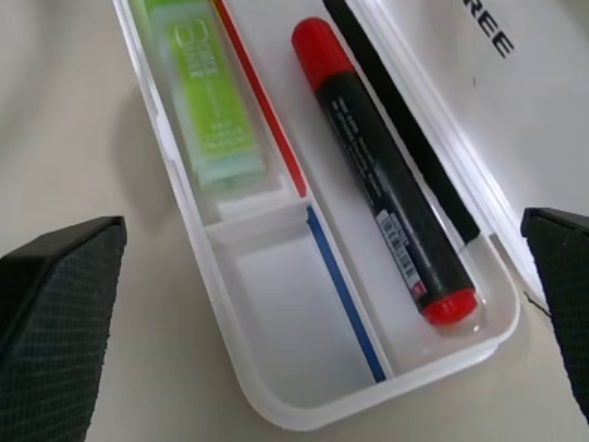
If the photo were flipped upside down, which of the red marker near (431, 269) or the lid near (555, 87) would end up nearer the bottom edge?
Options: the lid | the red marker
the lid
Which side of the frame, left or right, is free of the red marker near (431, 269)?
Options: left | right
left
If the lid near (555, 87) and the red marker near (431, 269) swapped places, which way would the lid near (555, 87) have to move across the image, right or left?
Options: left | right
left
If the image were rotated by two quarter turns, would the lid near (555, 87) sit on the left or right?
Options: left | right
left
